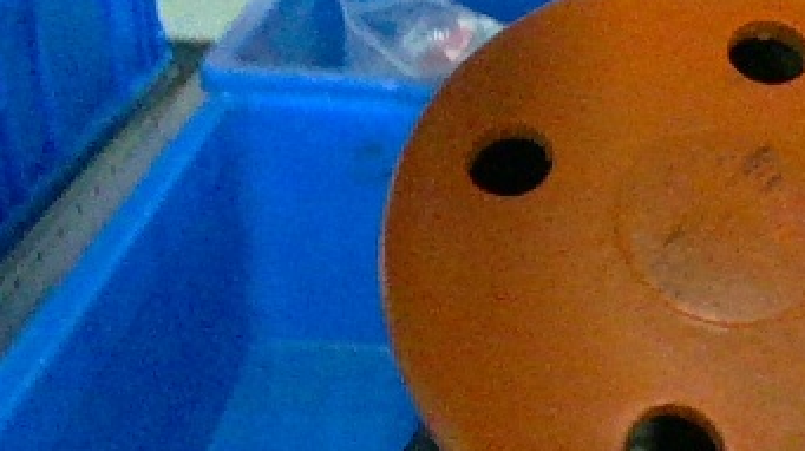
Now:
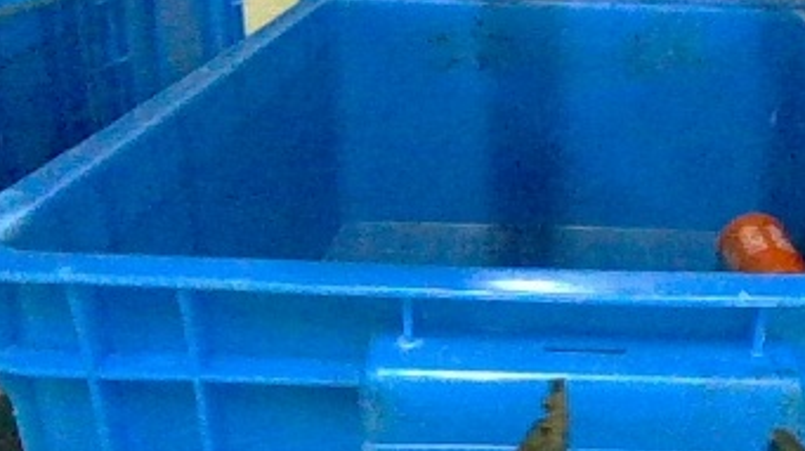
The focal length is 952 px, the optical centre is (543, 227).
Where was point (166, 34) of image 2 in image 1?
[52, 56]
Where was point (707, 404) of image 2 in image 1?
out of view
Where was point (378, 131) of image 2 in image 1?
[295, 249]
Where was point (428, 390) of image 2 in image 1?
out of view
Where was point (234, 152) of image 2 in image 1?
[87, 419]
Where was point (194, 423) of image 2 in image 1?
out of view
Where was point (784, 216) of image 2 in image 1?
hidden
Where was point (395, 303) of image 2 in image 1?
out of view
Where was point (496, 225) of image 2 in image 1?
hidden
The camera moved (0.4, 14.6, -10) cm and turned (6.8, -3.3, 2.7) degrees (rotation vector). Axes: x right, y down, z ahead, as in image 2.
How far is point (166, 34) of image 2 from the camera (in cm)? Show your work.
Same point in image 1: (52, 56)
Lens distortion: small
With the camera's turn undone = (52, 56) rotated by (-6.8, 3.3, -2.7) degrees = (121, 195)
Disparity in y = 195 - 34 = 161 px
Pixels from centre = 195 - 227 = -32 px
Depth = (focal length * move down - pixels from centre * move ahead) / disparity = (952 * 14.6 - (-32) * (-10)) / 161 = (13899.2 - 320) / 161 = 13579.2 / 161 = 84.3 cm
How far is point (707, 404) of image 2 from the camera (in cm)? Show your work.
Same point in image 1: out of view, so can't triangulate
Depth: about 22.2 cm
